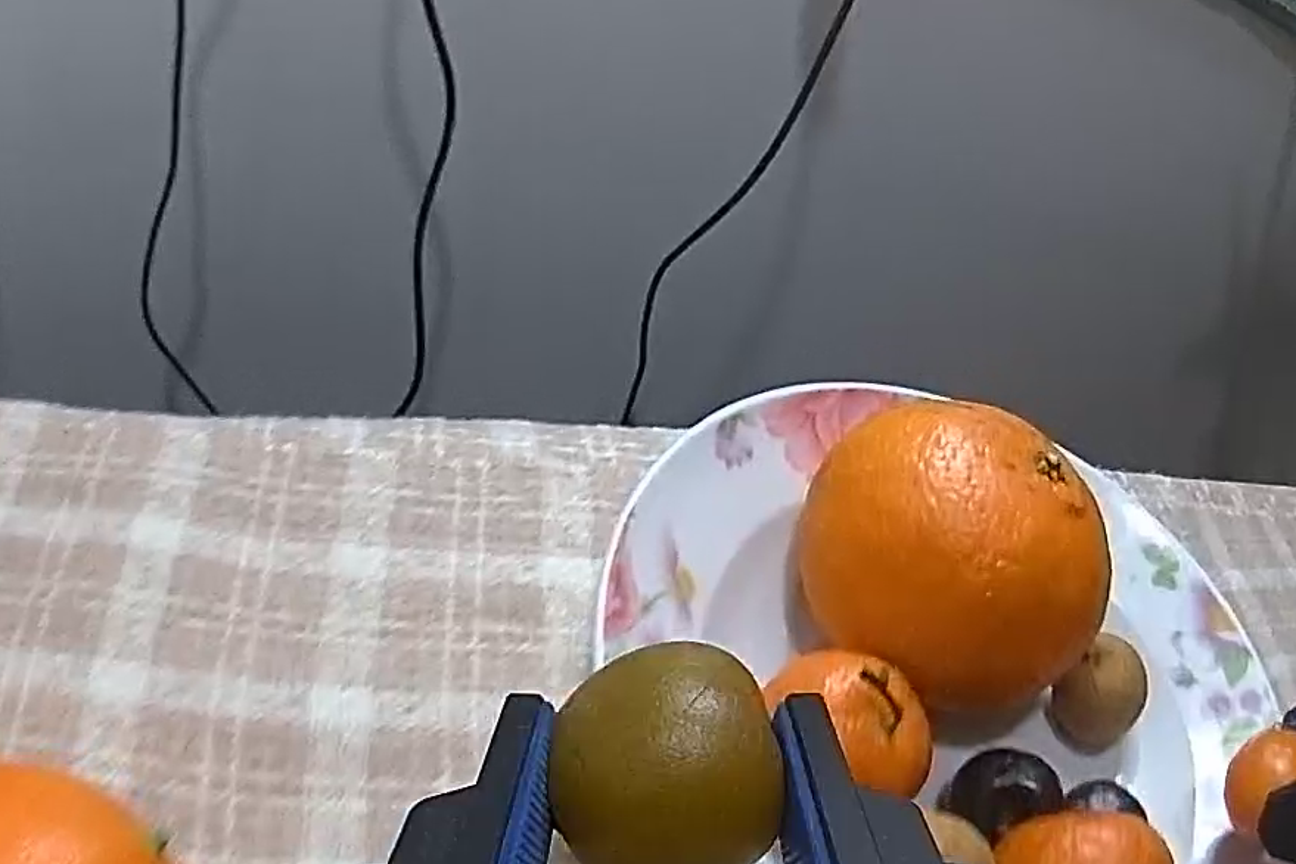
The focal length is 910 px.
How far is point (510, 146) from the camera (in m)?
0.359
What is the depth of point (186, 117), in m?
0.315
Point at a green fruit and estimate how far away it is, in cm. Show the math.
Position in the image: (662, 748)
Edges: (550, 763), (782, 763)
Size in the image = 782 - 550 = 232 px
True size ≈ 2.8 cm
Depth = focal length × true size / size in the image = 910 × 2.8 / 232 = 11.0 cm
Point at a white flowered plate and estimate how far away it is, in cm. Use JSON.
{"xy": [695, 562], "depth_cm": 19.2}
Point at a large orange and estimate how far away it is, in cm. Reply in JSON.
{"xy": [948, 535], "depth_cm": 17.0}
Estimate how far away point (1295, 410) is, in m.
0.582
